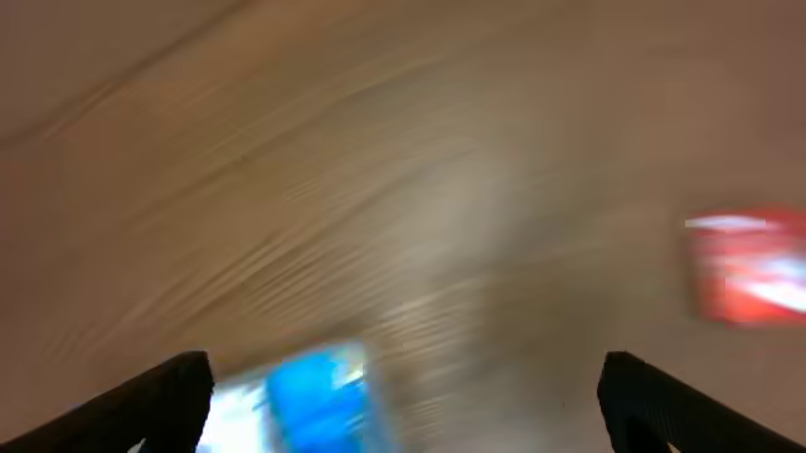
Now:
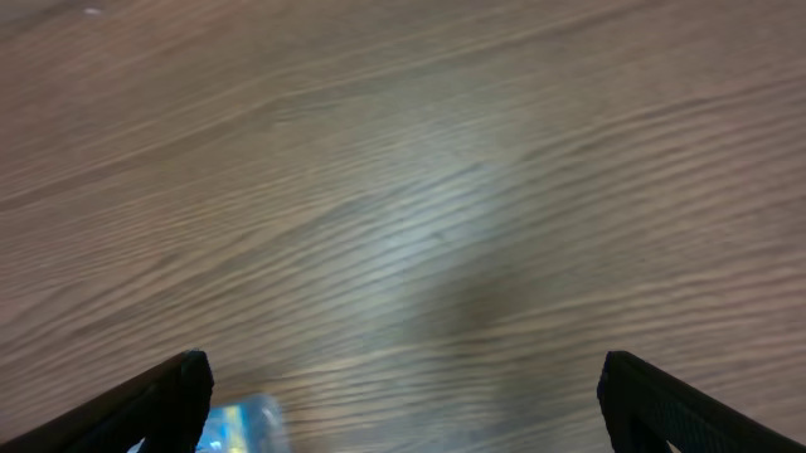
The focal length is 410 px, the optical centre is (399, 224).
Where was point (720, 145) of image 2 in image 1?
[722, 78]
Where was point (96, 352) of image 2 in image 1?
[221, 316]
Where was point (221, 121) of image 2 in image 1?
[302, 115]
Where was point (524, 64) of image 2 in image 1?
[548, 36]
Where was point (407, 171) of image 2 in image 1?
[462, 135]
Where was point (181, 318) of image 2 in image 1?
[289, 279]
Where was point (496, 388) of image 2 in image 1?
[560, 300]
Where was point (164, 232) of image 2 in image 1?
[266, 211]
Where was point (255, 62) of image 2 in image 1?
[325, 64]
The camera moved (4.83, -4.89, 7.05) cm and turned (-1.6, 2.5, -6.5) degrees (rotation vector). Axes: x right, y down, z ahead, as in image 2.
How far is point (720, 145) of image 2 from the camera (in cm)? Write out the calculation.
Same point in image 1: (722, 78)
Lens distortion: small
Corrected for the turn = (722, 78) rotated by (1.6, -2.5, 6.5) degrees = (711, 106)
Parallax in y = 106 − 145 = -39 px
Pixels from centre = 106 − 224 = -118 px
Depth = (focal length × move down − pixels from centre × move ahead) ÷ parallax = (410 × (-4.89) − (-118) × 7.05) ÷ (-39) = (-2004.9 − (-831.9)) ÷ (-39) = -1173 ÷ (-39) = 30.1 cm
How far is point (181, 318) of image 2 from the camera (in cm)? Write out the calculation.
Same point in image 1: (289, 279)
Lens distortion: small
Corrected for the turn = (289, 279) rotated by (1.6, -2.5, 6.5) degrees = (265, 254)
Parallax in x = 265 − 181 = 84 px
Pixels from centre = 265 − 399 = -134 px
Depth = (focal length × move right − pixels from centre × move ahead) ÷ parallax = (410 × 4.83 − (-134) × 7.05) ÷ 84 = (1980.3 − (-944.7)) ÷ 84 = 2925 ÷ 84 = 34.8 cm
